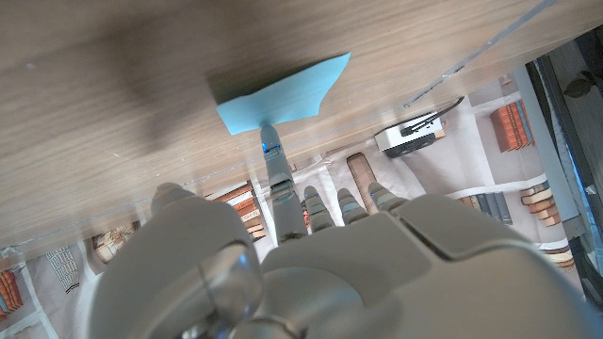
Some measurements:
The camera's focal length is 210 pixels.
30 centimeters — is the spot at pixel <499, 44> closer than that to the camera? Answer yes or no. yes
